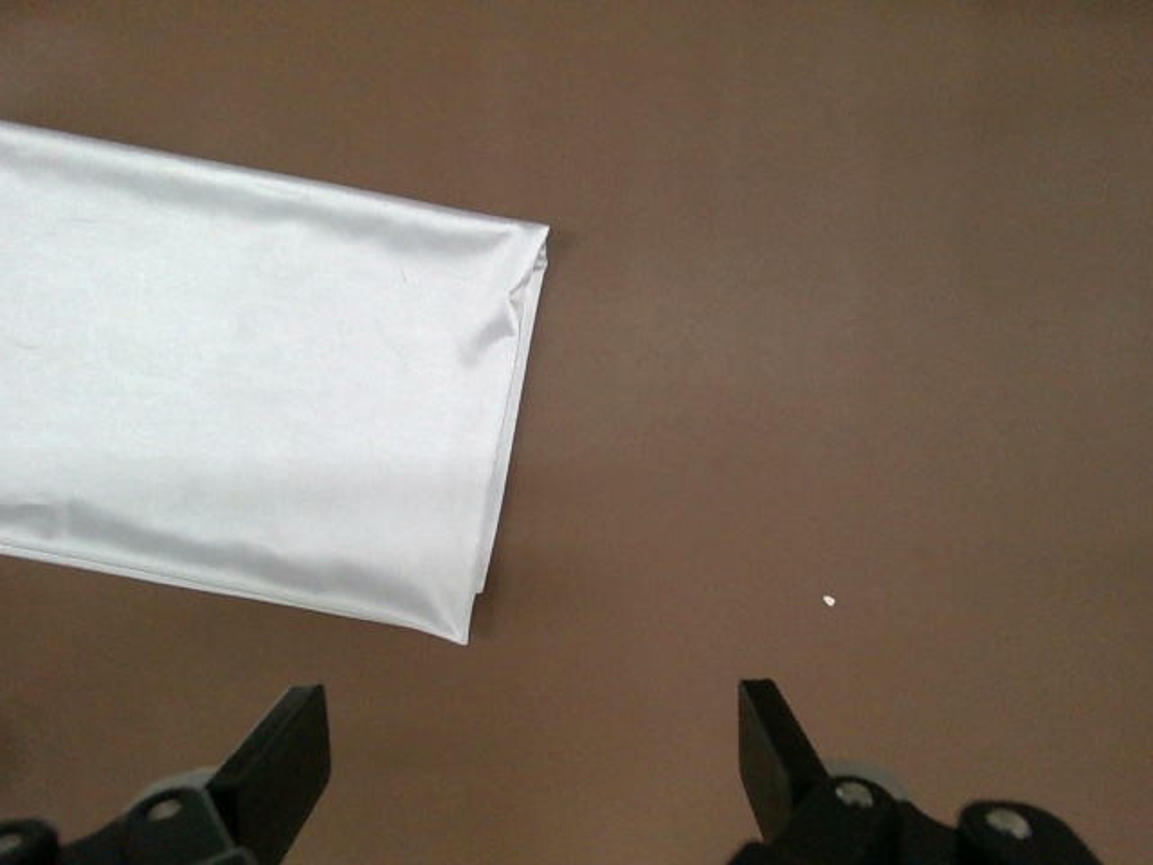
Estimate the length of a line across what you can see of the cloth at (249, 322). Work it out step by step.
Actual size: about 34.4 cm
Edge pixels: (198, 588), (277, 178)
Apparent size = sqrt((277 - 198)^2 + (588 - 178)^2) = 418 px
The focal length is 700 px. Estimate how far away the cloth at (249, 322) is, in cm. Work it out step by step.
Distance = focal length * actual size / apparent size = 700 * 34.4 / 418 = 57.6 cm
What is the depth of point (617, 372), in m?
0.58
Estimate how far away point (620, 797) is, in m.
0.60
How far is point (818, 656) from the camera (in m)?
0.59
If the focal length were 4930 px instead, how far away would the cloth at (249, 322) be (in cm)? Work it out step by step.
Distance = focal length * actual size / apparent size = 4930 * 34.4 / 418 = 405.7 cm
